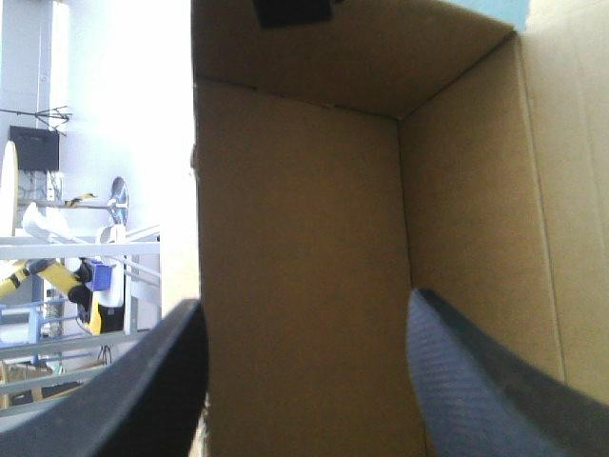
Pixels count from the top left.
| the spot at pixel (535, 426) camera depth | 6.3 centimeters |
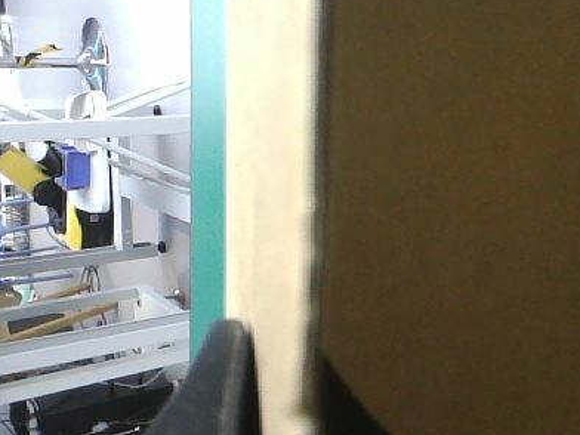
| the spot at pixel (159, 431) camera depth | 8.4 centimeters |
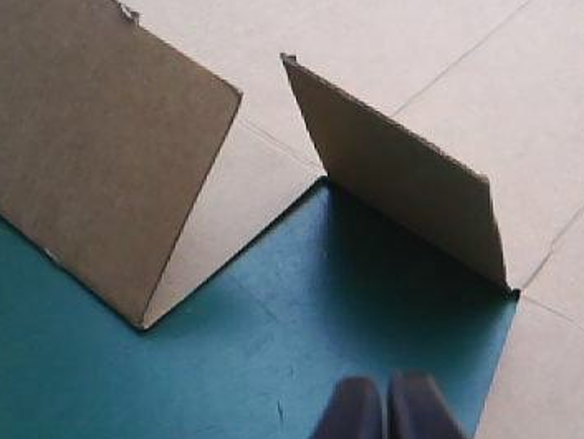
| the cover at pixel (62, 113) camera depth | 33.8 centimeters |
